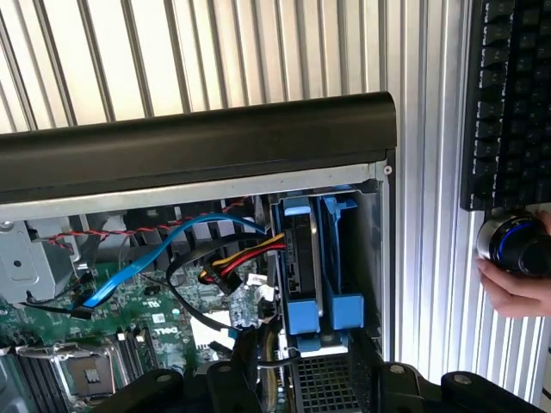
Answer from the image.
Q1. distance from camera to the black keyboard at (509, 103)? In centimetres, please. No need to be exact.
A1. 32 centimetres.

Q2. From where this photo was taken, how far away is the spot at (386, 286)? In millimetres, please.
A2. 219 millimetres.

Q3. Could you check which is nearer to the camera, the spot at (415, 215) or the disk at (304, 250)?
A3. The disk at (304, 250).

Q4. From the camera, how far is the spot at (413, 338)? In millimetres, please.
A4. 441 millimetres.

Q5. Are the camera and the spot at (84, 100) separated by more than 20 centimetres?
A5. Yep.

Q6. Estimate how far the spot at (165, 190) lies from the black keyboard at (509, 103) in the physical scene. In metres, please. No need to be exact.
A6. 0.33 metres.

